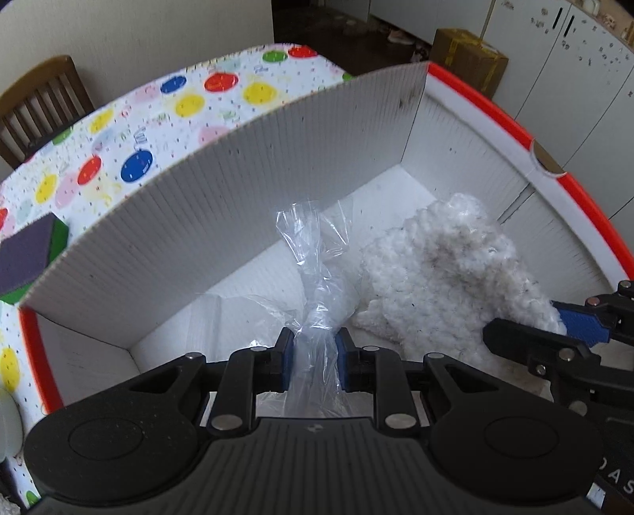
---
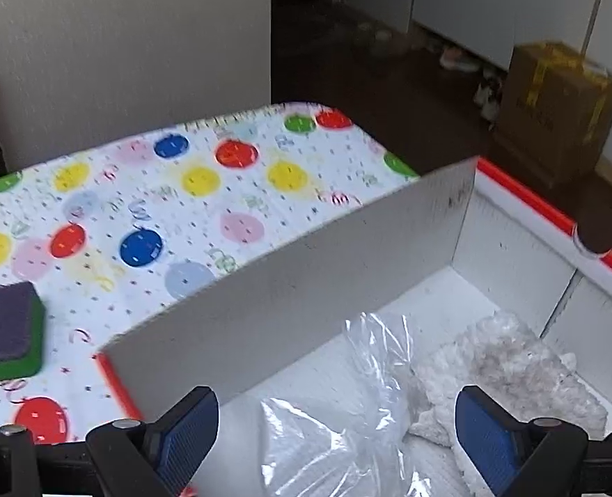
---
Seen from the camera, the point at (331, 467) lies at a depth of 280 millimeters.
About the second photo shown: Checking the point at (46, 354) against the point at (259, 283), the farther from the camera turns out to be the point at (46, 354).
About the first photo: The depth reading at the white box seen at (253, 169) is 139 millimeters.
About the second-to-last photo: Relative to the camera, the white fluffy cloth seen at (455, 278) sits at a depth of 120 millimeters.
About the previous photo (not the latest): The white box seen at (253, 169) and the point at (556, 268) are 200 millimeters apart.
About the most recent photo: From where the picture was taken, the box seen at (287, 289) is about 288 millimeters away.
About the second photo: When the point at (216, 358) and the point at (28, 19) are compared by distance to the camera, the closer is the point at (216, 358).
